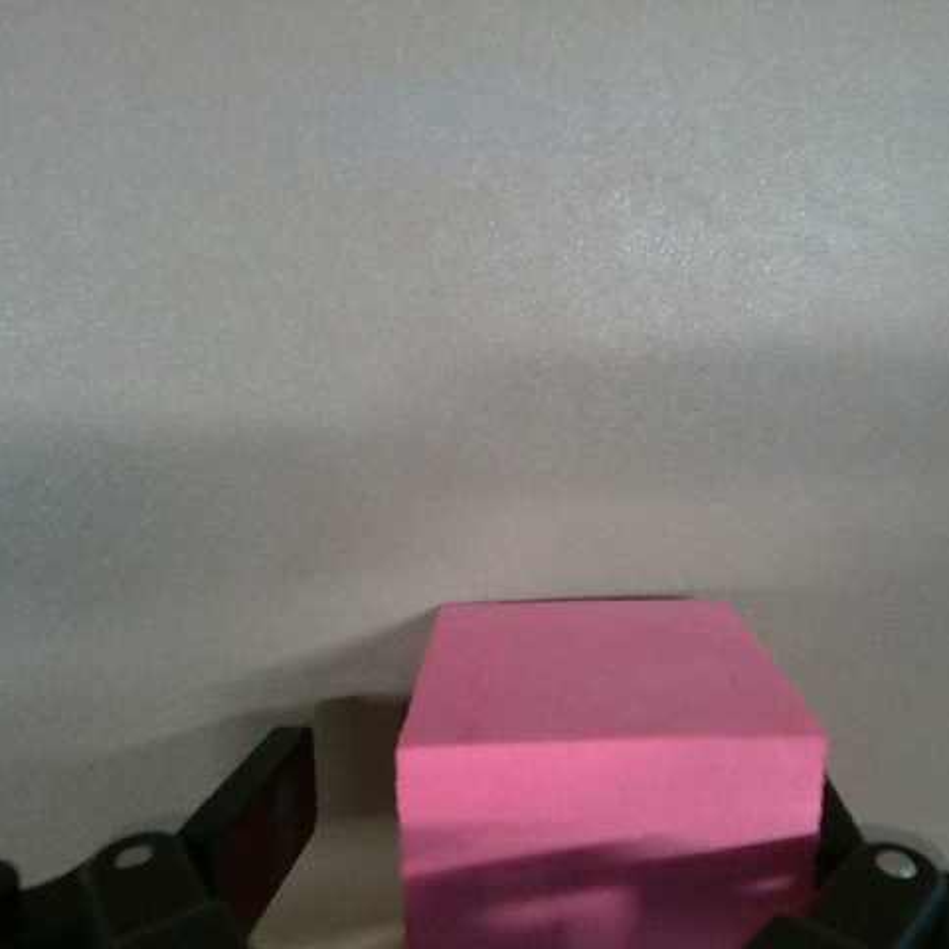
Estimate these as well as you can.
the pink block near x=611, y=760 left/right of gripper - Right.
